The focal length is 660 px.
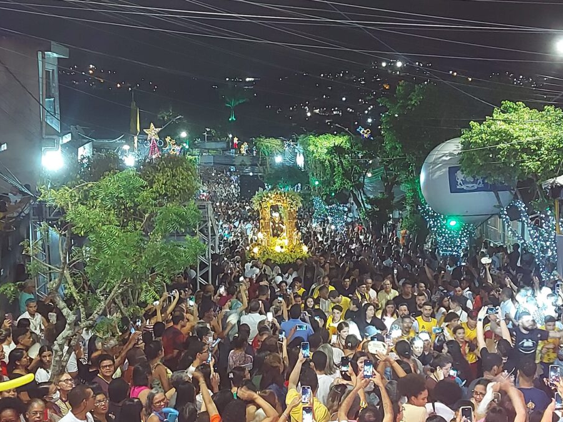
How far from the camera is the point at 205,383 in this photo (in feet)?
19.5

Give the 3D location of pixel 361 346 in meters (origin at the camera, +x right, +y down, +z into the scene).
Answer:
(0.87, 1.47, 7.13)

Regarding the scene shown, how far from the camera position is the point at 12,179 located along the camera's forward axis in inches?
664

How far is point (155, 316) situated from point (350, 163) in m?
20.3

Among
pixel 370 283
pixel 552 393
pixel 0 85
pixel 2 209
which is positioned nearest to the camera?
pixel 552 393

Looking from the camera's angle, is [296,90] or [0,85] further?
[296,90]

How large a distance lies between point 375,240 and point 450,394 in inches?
674

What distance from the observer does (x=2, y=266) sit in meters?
15.4

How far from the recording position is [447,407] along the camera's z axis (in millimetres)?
5341

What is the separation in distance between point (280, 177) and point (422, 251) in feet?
89.1

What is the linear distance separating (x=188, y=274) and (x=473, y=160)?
25.1ft

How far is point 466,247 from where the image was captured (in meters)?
19.3

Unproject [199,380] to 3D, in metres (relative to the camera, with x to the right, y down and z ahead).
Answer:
(-0.72, 1.49, 5.77)

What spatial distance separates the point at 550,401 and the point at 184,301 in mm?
6207

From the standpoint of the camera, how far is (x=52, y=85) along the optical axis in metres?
19.2

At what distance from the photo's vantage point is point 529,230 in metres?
16.4

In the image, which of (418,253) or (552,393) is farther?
(418,253)

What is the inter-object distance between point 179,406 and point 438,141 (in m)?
18.2

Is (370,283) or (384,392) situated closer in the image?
(384,392)

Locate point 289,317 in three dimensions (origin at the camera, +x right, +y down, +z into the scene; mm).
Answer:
(116, 1462, 9023)

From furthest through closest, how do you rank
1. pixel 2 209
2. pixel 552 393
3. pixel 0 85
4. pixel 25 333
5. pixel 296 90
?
pixel 296 90
pixel 0 85
pixel 2 209
pixel 25 333
pixel 552 393

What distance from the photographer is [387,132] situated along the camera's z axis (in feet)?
76.9

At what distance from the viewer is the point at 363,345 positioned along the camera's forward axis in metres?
7.03
